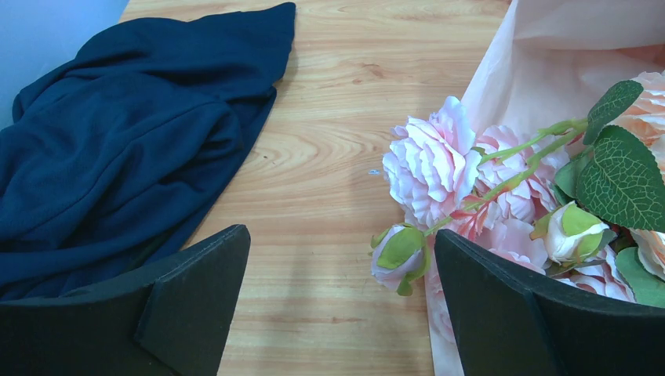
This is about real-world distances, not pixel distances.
need distance the point at <492, 309> to the point at <451, 74>
Roughly is fine. Don't use digits.

Twenty-four centimetres

Check the photo: how much farther is the point at <451, 74> than the point at <281, 232>? Roughly is fine. Don't use digits.

Five centimetres

Report the depth value at the point at <521, 117>. Roughly is fine. Don't use digits.

Twenty-six centimetres

